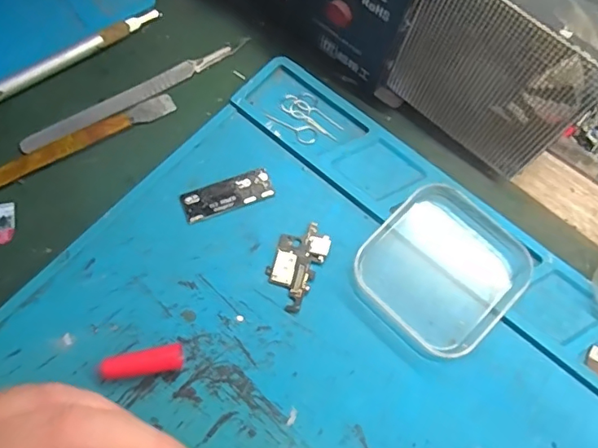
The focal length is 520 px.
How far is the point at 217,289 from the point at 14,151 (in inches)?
4.86

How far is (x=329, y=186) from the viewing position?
0.843ft

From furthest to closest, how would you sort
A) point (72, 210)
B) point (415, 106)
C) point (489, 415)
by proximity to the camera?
point (415, 106) → point (72, 210) → point (489, 415)

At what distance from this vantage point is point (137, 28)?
280mm

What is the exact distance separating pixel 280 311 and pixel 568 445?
131mm

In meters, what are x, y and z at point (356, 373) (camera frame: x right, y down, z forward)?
(0.025, 0.065, 0.225)

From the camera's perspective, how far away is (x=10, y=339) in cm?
21.9

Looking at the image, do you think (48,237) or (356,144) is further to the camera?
(356,144)

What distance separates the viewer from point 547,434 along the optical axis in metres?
0.219

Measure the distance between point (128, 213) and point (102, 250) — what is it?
0.021m

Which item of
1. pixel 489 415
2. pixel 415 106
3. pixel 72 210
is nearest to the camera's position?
pixel 489 415

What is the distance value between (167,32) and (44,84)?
0.070 m

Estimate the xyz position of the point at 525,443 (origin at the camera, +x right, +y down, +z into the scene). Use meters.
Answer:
(0.093, 0.091, 0.218)

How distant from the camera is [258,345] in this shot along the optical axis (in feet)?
0.742

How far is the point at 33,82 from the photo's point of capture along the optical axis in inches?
10.30

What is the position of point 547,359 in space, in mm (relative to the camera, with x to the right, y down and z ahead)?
(109, 60, 232)

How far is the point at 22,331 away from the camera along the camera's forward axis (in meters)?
0.220

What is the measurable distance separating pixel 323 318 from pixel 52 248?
0.128 metres

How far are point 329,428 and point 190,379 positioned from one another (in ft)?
0.203

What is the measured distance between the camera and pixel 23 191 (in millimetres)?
245

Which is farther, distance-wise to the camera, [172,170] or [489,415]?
[172,170]

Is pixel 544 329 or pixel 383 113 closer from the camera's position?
pixel 544 329

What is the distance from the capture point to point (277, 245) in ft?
0.793
